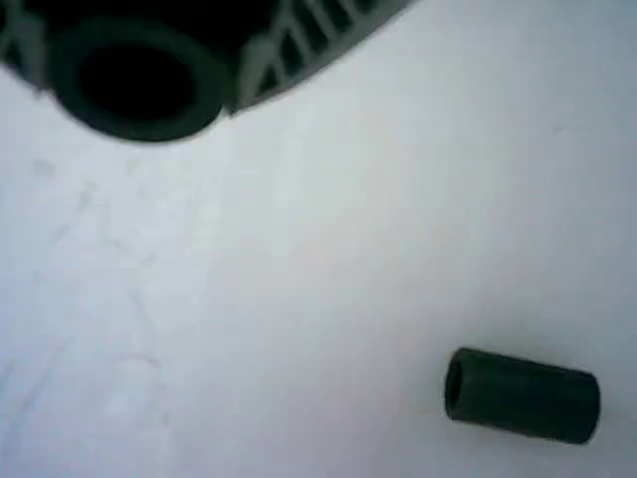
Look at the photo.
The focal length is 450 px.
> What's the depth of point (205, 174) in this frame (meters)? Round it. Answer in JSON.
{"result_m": 0.26}
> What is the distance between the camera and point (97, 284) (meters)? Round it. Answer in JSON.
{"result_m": 0.26}
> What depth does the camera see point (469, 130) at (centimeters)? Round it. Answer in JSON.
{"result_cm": 27}
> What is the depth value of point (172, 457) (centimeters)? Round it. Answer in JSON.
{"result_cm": 26}
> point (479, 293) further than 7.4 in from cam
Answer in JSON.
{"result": true}
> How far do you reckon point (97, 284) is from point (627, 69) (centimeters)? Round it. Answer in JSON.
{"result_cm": 34}
